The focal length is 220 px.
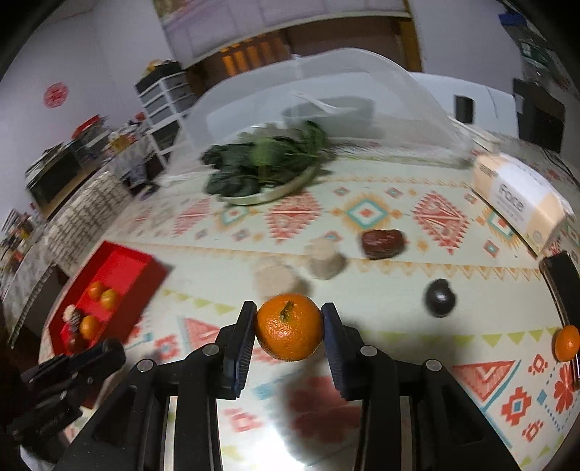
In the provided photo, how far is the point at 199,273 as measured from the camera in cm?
24.8

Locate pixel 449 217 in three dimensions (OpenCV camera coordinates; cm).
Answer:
(18.7, -3.7, 20.4)

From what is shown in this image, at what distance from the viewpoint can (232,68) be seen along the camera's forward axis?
3.813 feet

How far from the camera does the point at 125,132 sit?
1.179 meters

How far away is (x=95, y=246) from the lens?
0.431 metres

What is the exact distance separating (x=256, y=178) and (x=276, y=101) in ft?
0.809

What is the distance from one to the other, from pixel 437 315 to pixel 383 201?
155 mm

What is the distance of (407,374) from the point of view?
0.207 feet

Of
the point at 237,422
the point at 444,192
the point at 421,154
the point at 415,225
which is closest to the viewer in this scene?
the point at 237,422

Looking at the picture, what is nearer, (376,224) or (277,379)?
(277,379)

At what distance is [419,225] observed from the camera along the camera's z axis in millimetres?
210

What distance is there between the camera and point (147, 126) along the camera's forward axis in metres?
1.251

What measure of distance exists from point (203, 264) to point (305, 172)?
0.598ft

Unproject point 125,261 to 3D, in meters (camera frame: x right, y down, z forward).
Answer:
(-0.284, 0.020, 0.317)

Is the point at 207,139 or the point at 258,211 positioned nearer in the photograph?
the point at 258,211

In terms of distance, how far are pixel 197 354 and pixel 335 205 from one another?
235mm

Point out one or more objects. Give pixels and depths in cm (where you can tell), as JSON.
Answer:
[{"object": "dark fruit", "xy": [439, 298], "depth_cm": 13.3}, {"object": "clear mesh food cover", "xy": [326, 91]}, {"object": "red date", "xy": [383, 244], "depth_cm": 18.3}, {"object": "tissue pack", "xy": [522, 196]}, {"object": "phone", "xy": [560, 286]}, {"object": "mandarin", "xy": [289, 327], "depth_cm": 10.1}]

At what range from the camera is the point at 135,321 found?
0.716ft
